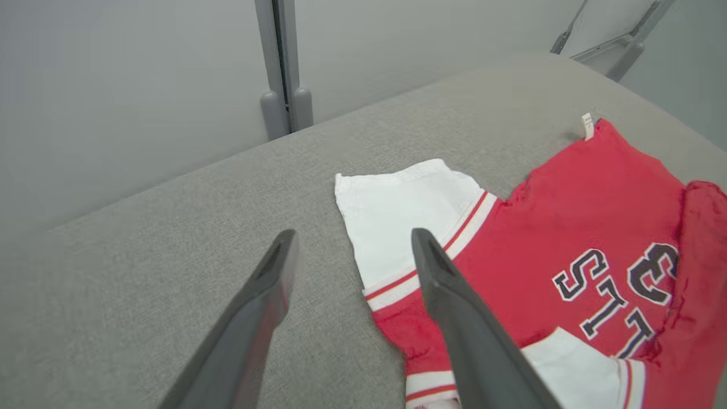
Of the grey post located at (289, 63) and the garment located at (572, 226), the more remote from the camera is the grey post.
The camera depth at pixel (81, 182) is 46.8 cm.
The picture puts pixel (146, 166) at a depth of 52.1 cm.
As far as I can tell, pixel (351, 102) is 68.7 cm from the camera.
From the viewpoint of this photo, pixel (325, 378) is 17.1 cm away.
